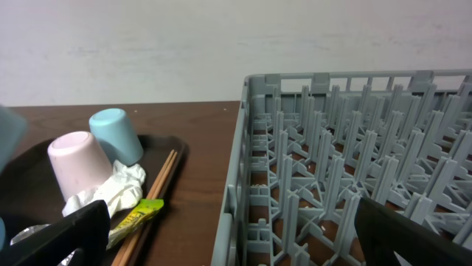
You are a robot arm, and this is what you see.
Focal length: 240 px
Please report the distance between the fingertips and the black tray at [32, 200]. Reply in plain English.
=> About 0.392 m from the black tray at [32, 200].
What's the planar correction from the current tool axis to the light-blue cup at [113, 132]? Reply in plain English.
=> To center the light-blue cup at [113, 132] on the tool axis, the gripper moves 0.188 m left and 0.083 m down.
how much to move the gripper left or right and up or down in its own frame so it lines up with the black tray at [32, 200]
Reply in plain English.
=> To center the black tray at [32, 200] on the tool axis, the gripper moves 0.296 m left and 0.163 m down.
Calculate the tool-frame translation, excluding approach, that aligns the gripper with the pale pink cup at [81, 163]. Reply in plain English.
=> To line the gripper up with the pale pink cup at [81, 163] in its own frame, it should move 0.199 m left and 0.094 m down.
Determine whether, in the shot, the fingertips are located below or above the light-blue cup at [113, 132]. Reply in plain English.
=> The fingertips appear below the light-blue cup at [113, 132] in the shot.
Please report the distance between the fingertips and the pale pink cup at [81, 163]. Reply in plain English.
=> About 0.290 m from the pale pink cup at [81, 163].
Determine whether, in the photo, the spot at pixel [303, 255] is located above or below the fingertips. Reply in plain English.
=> The spot at pixel [303, 255] appears below the fingertips in the photo.
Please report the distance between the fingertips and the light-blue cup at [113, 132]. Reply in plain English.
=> About 0.334 m from the light-blue cup at [113, 132].
